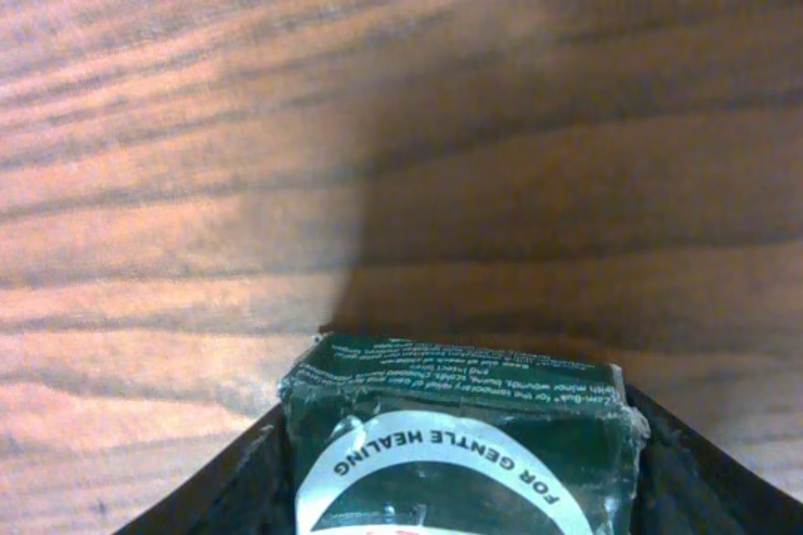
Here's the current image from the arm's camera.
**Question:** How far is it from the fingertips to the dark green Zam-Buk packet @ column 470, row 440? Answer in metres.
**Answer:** 0.021

